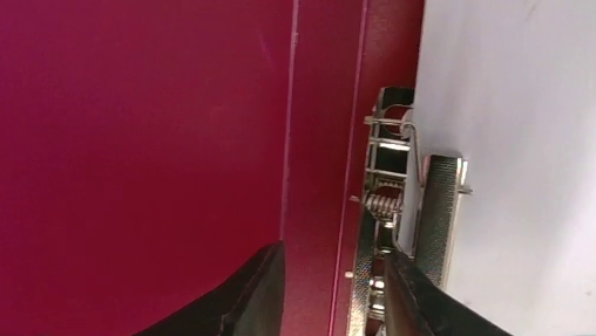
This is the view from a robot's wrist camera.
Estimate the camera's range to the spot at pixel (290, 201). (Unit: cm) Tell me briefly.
Maybe 15.4 cm.
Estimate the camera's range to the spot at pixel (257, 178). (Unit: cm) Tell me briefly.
Maybe 15.5 cm.
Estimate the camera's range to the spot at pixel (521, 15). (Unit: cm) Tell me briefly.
Maybe 12.6 cm.
